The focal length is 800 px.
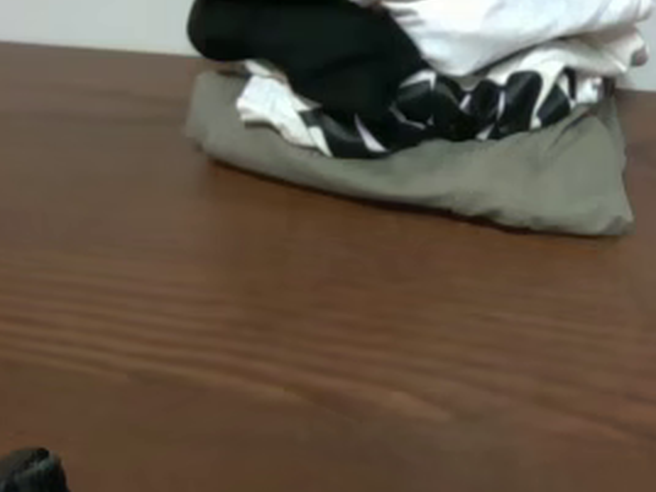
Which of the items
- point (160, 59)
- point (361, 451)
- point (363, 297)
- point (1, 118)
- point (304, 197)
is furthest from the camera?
point (160, 59)

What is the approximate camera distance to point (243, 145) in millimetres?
473

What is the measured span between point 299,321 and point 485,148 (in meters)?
0.14

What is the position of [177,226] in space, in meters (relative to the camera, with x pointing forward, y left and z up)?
(0.453, 0.080, 0.011)

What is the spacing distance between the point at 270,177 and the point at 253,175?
12 mm

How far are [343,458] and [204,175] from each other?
0.778 feet

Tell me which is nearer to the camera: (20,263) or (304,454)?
(304,454)

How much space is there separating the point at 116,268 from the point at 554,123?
24.5 centimetres

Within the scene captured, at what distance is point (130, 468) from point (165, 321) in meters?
0.09

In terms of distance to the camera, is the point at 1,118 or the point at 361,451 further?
the point at 1,118

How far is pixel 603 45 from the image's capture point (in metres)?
0.46

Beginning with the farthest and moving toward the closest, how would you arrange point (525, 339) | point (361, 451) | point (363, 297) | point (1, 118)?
point (1, 118)
point (363, 297)
point (525, 339)
point (361, 451)

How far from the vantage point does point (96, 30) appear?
672 millimetres

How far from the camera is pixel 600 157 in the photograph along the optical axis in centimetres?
43.2

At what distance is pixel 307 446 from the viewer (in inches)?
12.57

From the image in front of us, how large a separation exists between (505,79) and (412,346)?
15.8 cm

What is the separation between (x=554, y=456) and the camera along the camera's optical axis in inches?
12.04

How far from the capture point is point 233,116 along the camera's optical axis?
0.47 m

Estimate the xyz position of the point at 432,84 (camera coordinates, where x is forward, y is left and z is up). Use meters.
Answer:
(0.422, -0.057, 0.087)

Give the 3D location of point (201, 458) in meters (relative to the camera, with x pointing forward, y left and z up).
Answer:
(0.318, 0.047, -0.081)

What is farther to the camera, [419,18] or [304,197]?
[304,197]

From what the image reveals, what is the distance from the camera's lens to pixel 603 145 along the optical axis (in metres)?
0.44

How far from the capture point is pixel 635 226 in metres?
0.43
